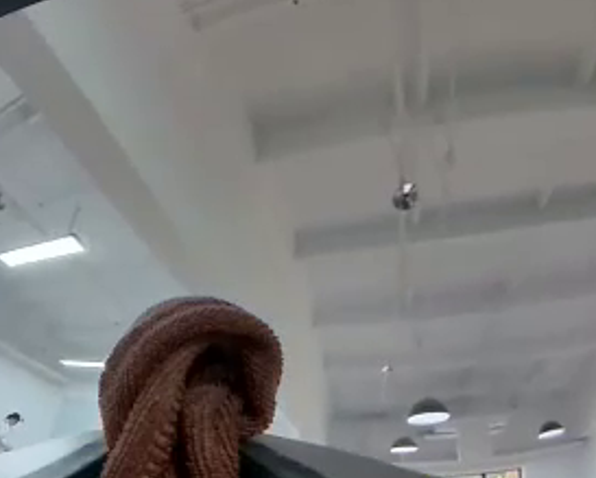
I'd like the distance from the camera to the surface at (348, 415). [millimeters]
6981 mm or so.
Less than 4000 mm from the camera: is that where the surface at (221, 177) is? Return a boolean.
true
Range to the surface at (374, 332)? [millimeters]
4872 mm, roughly.
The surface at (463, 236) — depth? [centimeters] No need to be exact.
The surface at (463, 236) sits about 356 cm away.
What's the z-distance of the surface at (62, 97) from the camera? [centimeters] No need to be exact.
Approximately 87 cm.
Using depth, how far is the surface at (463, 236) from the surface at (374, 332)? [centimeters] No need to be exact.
Just about 198 cm.
